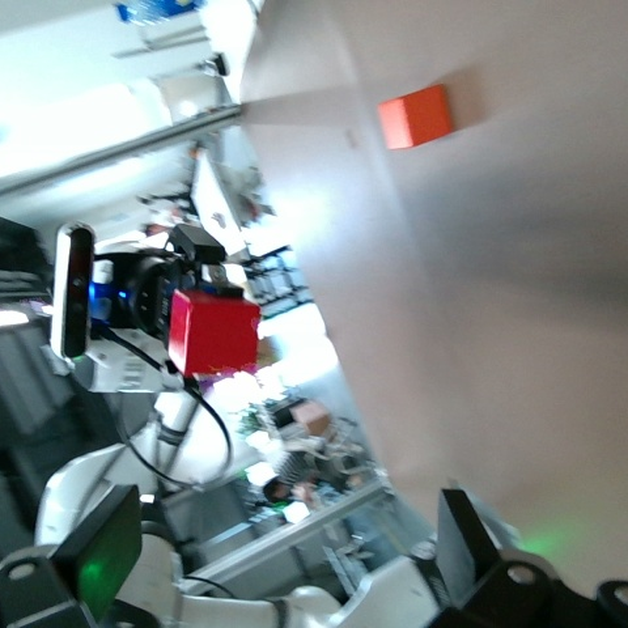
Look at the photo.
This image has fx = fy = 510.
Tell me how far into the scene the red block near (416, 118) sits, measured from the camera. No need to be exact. It's roughly 50 centimeters from the lens.
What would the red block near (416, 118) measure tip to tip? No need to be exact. Probably 7 centimeters.
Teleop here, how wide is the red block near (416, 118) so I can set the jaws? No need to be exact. Somewhere near 5 centimeters.
